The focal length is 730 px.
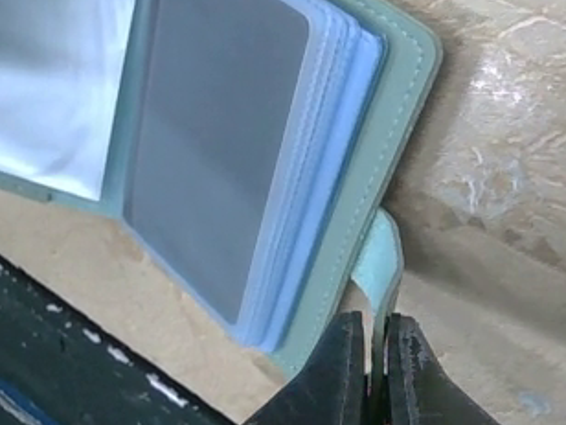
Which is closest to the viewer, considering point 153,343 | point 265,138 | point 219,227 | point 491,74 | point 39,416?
point 491,74

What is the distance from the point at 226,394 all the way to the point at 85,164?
0.08m

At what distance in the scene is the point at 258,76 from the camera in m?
0.16

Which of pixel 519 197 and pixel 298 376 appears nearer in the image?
pixel 298 376

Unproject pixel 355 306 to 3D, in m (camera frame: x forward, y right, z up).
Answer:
(0.179, 0.018, -0.023)

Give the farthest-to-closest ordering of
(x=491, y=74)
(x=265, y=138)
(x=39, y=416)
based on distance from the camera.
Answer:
(x=39, y=416) > (x=265, y=138) > (x=491, y=74)

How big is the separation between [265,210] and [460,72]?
0.181ft

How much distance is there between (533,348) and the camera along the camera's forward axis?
16.0 centimetres

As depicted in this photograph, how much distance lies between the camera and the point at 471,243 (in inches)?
6.34

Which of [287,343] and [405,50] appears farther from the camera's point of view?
[287,343]

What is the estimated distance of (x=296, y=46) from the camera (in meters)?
0.15

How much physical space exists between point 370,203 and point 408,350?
0.05 meters

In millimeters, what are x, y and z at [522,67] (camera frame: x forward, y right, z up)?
(141, 48, 29)

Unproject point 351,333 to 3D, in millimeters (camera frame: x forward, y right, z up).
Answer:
(130, 13, -22)

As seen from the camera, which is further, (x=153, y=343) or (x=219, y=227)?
(x=153, y=343)

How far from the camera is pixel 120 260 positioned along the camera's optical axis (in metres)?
0.25

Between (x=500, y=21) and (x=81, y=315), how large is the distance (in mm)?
190

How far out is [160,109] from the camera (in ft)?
0.63

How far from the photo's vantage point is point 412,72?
14.9 centimetres

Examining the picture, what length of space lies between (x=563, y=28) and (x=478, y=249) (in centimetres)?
5.2

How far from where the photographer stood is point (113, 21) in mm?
190

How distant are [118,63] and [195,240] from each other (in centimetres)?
4.9

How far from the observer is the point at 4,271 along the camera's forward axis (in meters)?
0.29
